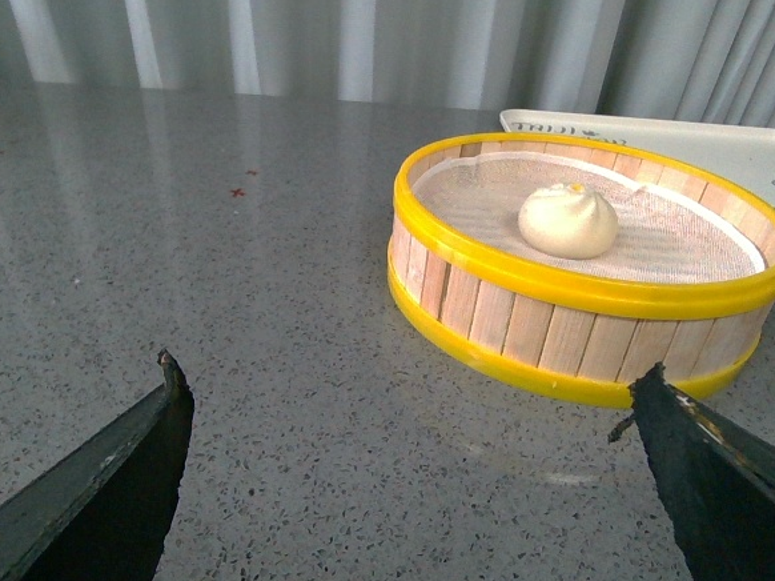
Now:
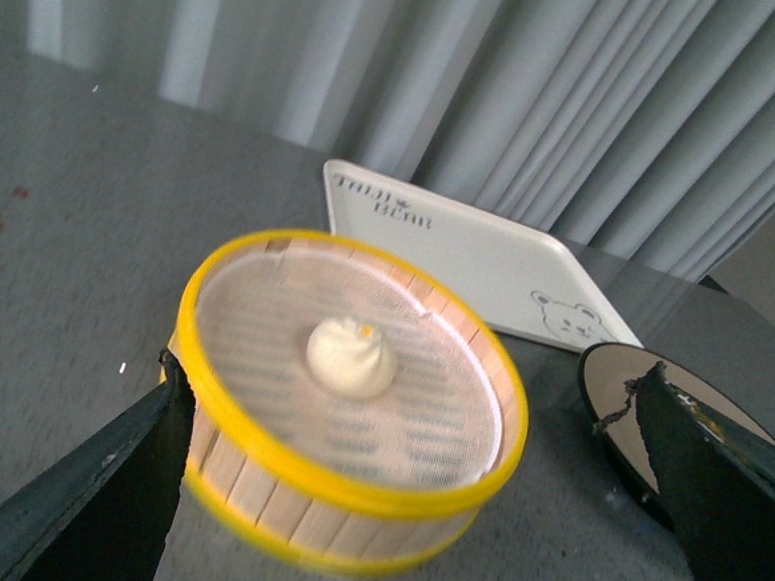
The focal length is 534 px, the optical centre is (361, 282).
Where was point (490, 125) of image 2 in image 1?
[675, 27]
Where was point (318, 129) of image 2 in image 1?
[487, 91]
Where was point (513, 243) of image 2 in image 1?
[735, 147]
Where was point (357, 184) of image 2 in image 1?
[537, 126]
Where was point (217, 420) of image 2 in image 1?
[445, 251]
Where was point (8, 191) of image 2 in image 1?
[242, 173]
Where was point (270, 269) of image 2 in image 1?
[468, 174]
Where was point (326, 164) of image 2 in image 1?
[502, 114]
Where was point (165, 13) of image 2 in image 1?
[333, 24]
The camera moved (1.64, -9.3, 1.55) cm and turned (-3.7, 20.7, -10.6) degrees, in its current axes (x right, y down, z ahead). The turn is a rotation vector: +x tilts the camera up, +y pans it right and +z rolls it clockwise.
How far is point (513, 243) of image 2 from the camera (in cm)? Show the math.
Match in image 1: (735, 147)
Lens distortion: small
With the camera's turn undone = (735, 147) rotated by (3.7, -20.7, 10.6) degrees = (518, 179)
Parallax in y = 179 - 243 = -64 px
Pixels from centre = 179 - 282 = -103 px
Depth = (focal length * move down - pixels from centre * move ahead) / parallax = (534 * (-9.3) - (-103) * 1.55) / (-64) = (-4966.2 - (-159.65)) / (-64) = -4806.55 / (-64) = 75.1 cm
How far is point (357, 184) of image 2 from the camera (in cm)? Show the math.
Match in image 1: (537, 126)
Lens distortion: small
With the camera's turn undone = (537, 126) rotated by (3.7, -20.7, 10.6) degrees = (368, 115)
Parallax in y = 115 - 184 = -69 px
Pixels from centre = 115 - 282 = -167 px
Depth = (focal length * move down - pixels from centre * move ahead) / parallax = (534 * (-9.3) - (-167) * 1.55) / (-69) = (-4966.2 - (-258.85)) / (-69) = -4707.35 / (-69) = 68.2 cm
